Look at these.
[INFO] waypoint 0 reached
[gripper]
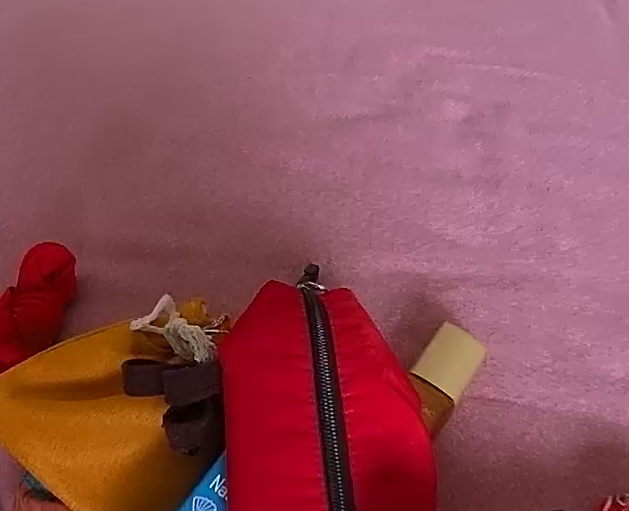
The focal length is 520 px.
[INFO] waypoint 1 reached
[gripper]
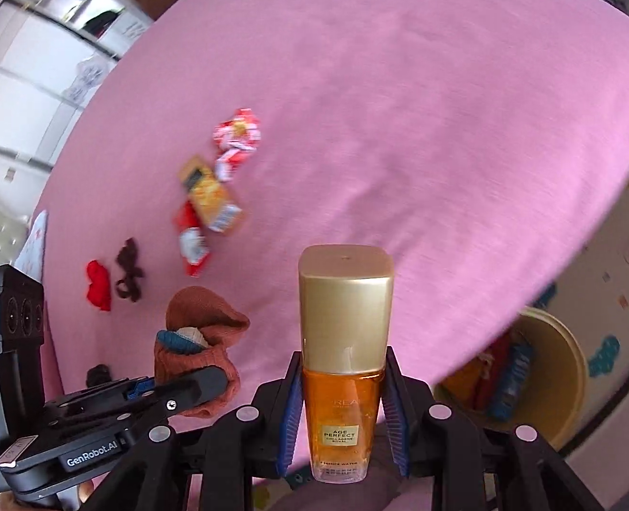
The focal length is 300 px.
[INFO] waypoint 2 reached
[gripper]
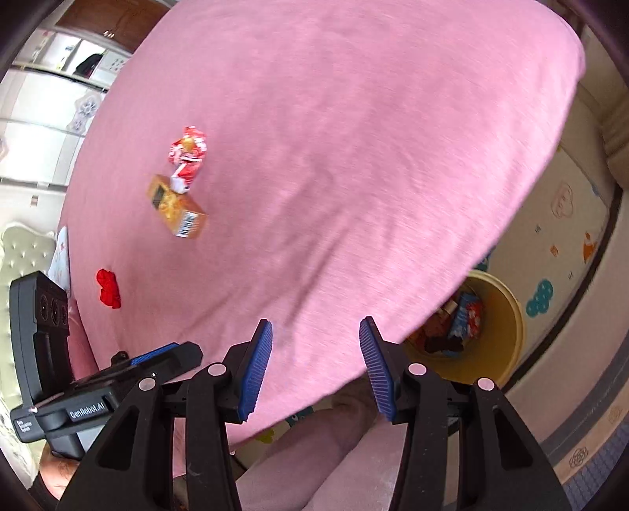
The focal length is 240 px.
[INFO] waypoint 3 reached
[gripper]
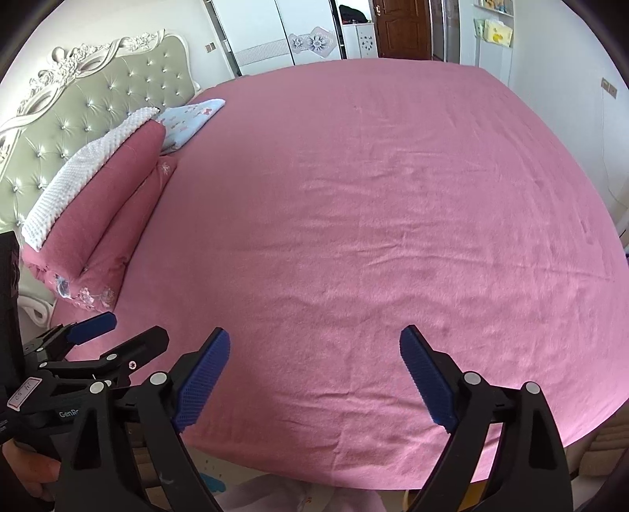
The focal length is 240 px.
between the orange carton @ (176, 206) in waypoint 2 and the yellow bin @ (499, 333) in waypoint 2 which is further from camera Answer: The yellow bin.
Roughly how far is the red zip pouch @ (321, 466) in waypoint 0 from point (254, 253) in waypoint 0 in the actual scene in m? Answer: About 0.169m.
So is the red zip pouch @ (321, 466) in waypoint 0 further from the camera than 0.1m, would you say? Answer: Yes.
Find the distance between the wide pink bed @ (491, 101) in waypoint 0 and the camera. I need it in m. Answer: About 0.402m.
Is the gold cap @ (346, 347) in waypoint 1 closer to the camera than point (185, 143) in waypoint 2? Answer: Yes.
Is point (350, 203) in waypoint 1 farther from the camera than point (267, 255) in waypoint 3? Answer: No.
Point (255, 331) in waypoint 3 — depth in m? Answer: About 0.403m.
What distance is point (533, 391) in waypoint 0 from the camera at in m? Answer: About 0.254m.
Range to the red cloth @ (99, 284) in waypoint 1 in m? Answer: About 0.443m.
